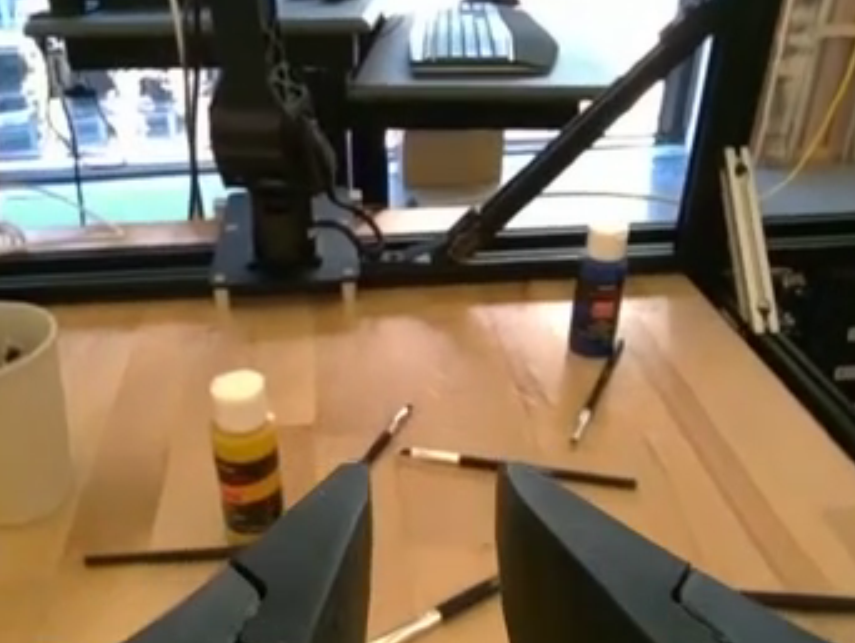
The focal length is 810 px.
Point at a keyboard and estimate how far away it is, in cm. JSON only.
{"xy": [473, 38], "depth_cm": 116.7}
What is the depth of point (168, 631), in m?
0.06
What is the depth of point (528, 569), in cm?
9.0
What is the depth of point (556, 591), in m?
0.08
